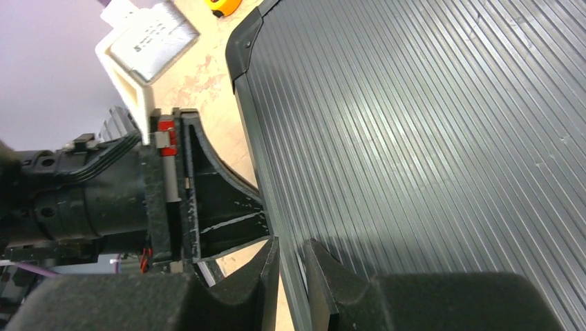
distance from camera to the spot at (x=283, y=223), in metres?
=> Close to 0.16 metres.
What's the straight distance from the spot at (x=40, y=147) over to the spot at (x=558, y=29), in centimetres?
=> About 73 centimetres, straight-line.
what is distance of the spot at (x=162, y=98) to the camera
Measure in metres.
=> I'd estimate 0.46 metres.
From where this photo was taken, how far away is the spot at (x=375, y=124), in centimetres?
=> Around 14 centimetres.
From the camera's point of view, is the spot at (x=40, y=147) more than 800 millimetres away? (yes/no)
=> no
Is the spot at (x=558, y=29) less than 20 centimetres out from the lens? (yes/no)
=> yes
